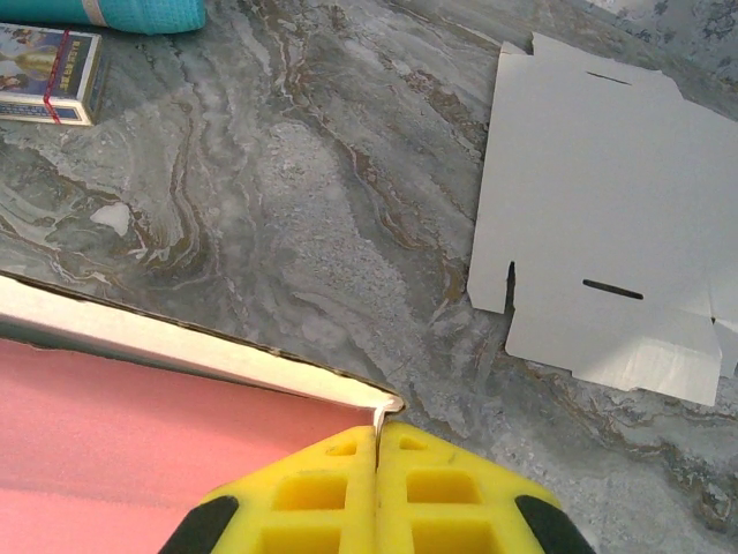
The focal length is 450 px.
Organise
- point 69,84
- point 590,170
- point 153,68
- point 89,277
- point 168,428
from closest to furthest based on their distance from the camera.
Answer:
point 168,428 < point 89,277 < point 69,84 < point 153,68 < point 590,170

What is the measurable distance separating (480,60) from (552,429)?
0.964 ft

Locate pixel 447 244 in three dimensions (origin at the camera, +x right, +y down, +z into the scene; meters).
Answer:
(0.049, -0.021, 0.286)

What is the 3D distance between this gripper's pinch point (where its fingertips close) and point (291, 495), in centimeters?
2.5

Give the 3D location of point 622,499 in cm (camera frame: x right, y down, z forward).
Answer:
(13.4, 11.8, 23.7)

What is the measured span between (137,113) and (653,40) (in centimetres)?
50.2

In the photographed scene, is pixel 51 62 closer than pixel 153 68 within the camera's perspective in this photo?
Yes

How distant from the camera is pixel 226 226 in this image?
0.857ft

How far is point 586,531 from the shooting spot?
0.742 ft

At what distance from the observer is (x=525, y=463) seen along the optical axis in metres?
0.236

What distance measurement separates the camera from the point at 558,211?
0.999ft

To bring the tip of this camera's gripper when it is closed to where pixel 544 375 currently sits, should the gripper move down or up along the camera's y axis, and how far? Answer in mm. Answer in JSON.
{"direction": "down", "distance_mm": 21}

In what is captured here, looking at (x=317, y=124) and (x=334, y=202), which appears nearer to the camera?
(x=334, y=202)

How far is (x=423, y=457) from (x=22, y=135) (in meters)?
0.304

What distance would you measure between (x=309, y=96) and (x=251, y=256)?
0.134 m

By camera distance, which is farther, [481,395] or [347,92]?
[347,92]

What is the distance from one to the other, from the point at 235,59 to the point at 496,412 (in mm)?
292

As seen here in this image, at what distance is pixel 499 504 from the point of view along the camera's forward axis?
61mm

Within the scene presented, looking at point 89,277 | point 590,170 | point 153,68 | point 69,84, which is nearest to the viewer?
point 89,277

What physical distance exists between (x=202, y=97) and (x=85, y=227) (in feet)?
0.382

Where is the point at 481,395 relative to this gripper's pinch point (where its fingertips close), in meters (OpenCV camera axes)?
(0.060, 0.029, 0.154)

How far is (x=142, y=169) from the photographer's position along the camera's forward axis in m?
0.267

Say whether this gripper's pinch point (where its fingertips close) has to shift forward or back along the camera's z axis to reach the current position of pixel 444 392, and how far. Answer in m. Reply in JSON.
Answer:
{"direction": "forward", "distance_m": 0.150}

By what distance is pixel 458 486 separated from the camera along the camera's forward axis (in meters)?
0.071

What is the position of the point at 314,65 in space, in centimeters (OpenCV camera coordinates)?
(-4.2, -15.7, 33.2)

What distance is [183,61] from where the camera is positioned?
30.9 centimetres

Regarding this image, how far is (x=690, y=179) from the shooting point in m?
0.342
